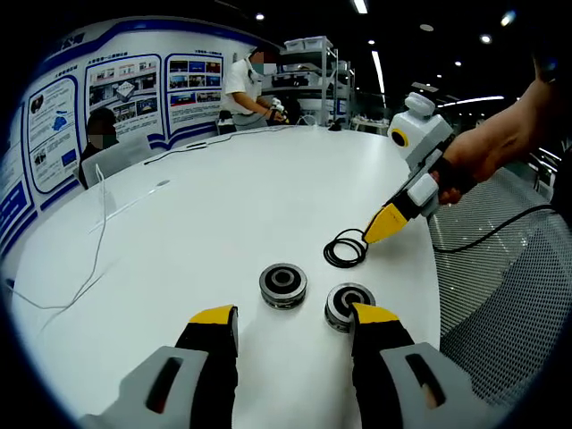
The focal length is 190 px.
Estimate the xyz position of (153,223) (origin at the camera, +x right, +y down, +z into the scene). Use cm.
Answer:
(-23.9, 0.8, 26.7)

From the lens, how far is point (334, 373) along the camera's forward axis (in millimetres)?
104

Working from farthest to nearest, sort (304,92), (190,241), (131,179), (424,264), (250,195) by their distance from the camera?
1. (304,92)
2. (131,179)
3. (250,195)
4. (190,241)
5. (424,264)

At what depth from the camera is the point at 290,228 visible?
0.259m

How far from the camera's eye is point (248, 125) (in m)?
1.481

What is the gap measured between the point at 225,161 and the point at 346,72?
3.553 meters

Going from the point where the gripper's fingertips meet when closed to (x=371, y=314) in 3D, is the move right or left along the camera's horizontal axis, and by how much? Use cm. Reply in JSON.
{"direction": "right", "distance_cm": 3.8}

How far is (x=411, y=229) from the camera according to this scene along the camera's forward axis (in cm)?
25.4

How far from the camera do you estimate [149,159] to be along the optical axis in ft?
2.472

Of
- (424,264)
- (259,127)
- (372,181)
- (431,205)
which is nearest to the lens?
(431,205)

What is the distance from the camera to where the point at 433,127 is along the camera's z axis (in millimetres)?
152

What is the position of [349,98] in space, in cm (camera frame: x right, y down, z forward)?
(121.2, -247.1, 317.4)

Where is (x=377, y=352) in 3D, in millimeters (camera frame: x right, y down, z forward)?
(31, 48, 50)

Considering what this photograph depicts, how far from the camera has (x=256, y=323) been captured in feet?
0.469

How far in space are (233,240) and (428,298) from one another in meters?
0.244

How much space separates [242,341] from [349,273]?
0.417ft

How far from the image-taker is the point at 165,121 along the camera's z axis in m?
1.683

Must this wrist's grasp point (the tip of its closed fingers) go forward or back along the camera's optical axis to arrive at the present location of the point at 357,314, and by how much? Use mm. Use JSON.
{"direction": "back", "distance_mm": 28}

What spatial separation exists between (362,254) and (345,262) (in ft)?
0.090

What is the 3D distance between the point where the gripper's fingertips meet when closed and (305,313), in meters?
0.045

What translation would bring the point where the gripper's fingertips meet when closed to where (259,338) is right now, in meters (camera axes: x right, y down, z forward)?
(-0.029, 0.038, 0.015)

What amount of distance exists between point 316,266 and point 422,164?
0.595 ft

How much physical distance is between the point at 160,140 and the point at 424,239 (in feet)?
8.225

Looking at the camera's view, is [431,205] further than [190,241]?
No

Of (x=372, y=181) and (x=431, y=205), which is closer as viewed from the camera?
(x=431, y=205)

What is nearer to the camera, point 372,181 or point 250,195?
point 250,195

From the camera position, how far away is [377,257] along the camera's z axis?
208mm
